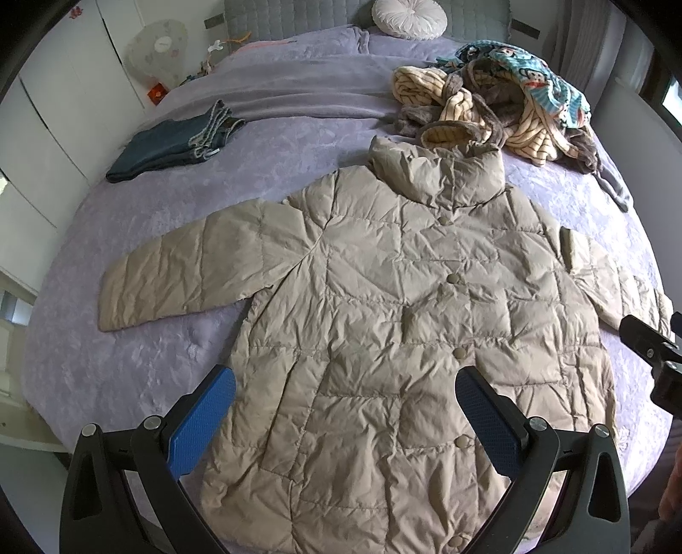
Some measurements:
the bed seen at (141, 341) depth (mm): 314
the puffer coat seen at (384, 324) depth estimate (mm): 299
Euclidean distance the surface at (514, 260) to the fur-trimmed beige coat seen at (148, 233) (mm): No fur-trimmed beige coat in this image
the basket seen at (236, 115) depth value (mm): Can't see any basket
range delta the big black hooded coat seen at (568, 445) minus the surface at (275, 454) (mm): No big black hooded coat visible
